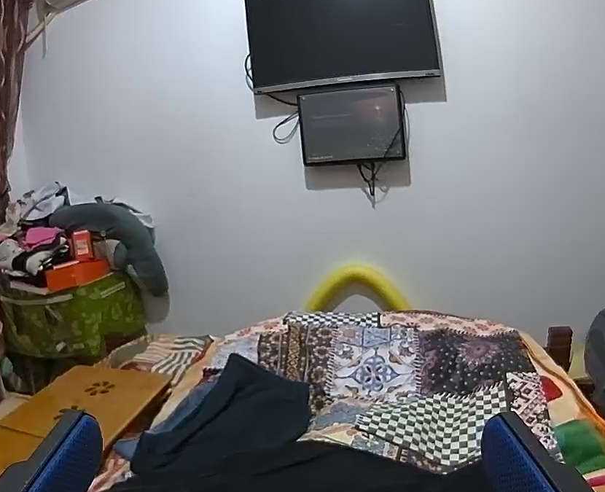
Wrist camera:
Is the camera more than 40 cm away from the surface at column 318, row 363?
yes
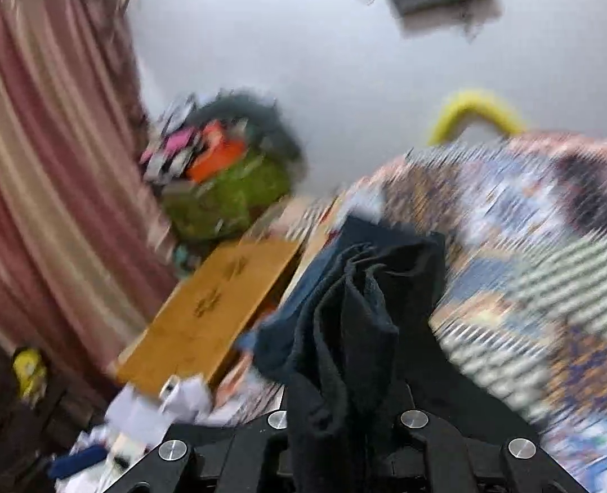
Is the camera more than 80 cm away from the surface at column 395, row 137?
yes
